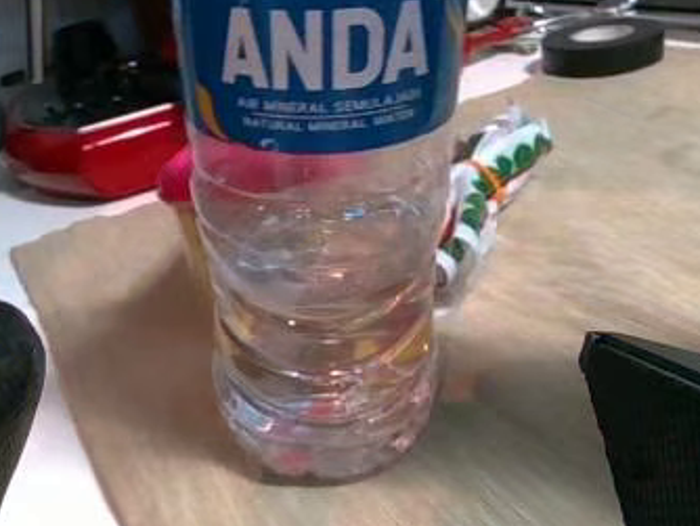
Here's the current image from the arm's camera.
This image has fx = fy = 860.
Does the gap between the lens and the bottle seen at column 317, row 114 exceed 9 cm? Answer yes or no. yes
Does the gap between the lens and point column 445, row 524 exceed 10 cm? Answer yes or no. yes
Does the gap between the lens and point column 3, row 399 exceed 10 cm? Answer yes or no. no
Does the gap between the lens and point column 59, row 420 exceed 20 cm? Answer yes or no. yes
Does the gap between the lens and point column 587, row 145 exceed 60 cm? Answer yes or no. no
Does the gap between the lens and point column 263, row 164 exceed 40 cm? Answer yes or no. no
